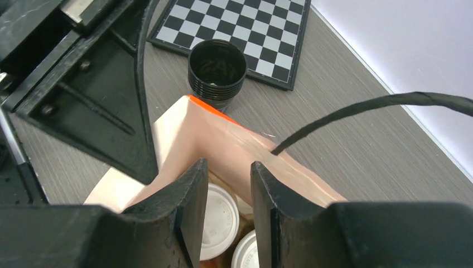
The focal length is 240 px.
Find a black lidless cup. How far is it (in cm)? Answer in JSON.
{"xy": [217, 62], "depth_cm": 41.3}
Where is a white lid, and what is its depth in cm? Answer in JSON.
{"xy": [222, 219], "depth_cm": 27.4}
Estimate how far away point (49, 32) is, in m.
0.118
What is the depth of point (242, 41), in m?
0.526
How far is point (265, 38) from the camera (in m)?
0.540
